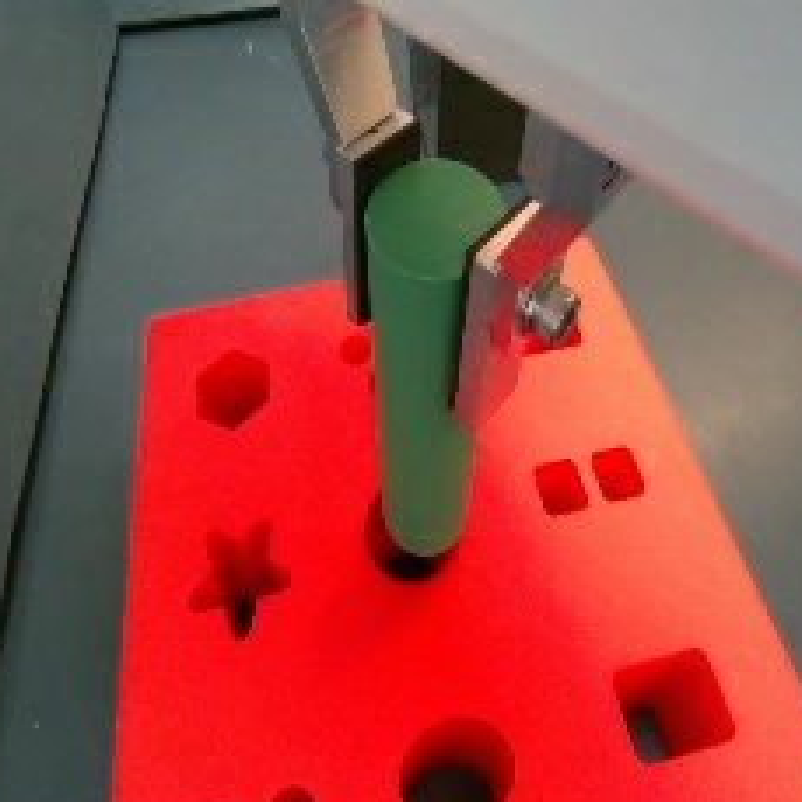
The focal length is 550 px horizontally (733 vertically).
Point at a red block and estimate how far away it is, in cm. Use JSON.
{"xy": [597, 688], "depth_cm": 18.5}
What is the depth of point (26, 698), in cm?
23.5
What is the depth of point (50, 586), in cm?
25.9
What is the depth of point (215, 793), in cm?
17.2
